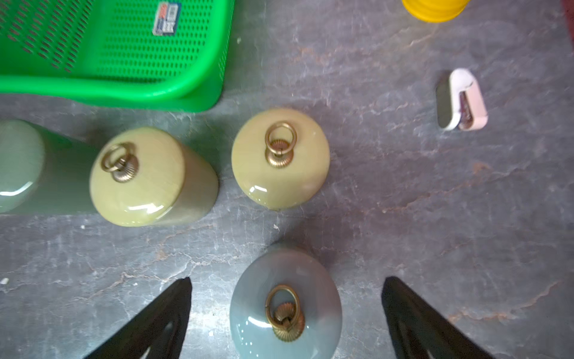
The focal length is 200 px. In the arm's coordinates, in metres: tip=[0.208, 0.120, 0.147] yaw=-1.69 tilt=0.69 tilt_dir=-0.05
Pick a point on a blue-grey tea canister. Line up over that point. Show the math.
Blue-grey tea canister: at (285, 307)
Spot straight below the gripper: (288, 269)
Gap right in the picture ≈ -0.002 m
Gap up in the picture ≈ -0.021 m
Picture right, in the arm's axes = (cos(yaw), sin(yaw)) = (cos(-1.69), sin(-1.69)) = (-0.119, -0.993)
Picture up, in the arm's axes = (-sin(yaw), cos(yaw)) = (0.993, -0.119)
Move = gap right · picture right + gap up · picture up = -0.002 · (-0.119, -0.993) + (-0.021) · (0.993, -0.119) = (-0.021, 0.004) m
Target = tip + move = (0.208, 0.120) + (-0.021, 0.004) = (0.187, 0.124) m
Length of the move = √((-0.021)² + 0.004²) = 0.021 m
Lined up before moving (within 0.02 m)? 0.021 ≥ 0.02, so no
